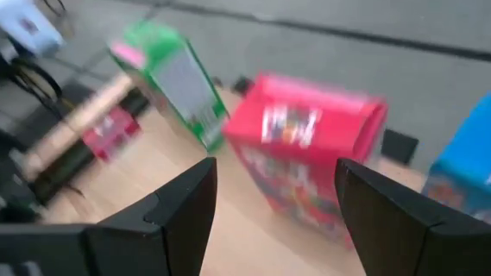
Aligning the TCP with the blue box at (488, 166) requires a shift to the right.
